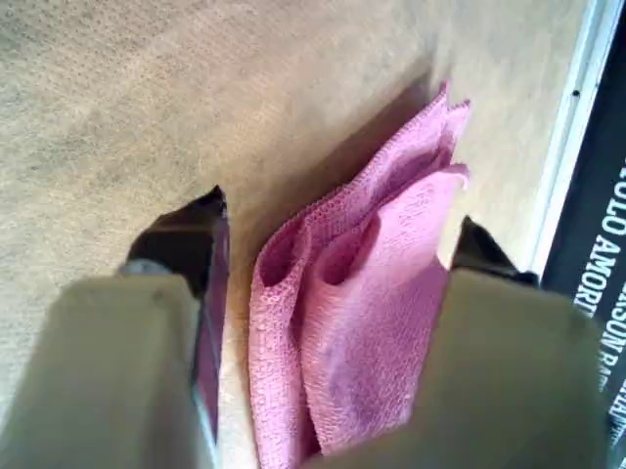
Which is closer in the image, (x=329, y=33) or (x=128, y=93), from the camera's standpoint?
(x=128, y=93)

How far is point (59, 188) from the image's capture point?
0.10m

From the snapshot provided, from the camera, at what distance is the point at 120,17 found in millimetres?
92

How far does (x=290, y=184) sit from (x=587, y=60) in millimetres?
396

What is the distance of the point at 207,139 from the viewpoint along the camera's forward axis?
0.396 ft

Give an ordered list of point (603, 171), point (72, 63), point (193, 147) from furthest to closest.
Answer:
point (603, 171) → point (193, 147) → point (72, 63)

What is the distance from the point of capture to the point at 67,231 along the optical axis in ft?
0.33

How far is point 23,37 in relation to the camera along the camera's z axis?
0.08 metres

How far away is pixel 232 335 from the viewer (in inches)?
6.49

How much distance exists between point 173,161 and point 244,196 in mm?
30

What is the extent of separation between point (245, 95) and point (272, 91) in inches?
0.41

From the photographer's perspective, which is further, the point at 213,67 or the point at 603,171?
the point at 603,171

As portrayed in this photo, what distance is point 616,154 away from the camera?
531 millimetres

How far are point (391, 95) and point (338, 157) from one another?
0.04 metres

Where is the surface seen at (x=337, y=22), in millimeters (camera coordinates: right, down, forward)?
(13, -62, 145)

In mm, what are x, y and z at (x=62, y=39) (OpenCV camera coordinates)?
(-38, -34, 85)

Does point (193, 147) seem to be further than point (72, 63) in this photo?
Yes

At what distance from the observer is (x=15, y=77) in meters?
0.08

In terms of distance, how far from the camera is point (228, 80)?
11.9cm

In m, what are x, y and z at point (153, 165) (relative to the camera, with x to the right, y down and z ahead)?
(-0.030, -0.017, 0.111)

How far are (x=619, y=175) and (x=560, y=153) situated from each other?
10.4 cm

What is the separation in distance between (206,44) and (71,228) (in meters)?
0.05

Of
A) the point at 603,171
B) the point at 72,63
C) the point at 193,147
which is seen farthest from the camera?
the point at 603,171
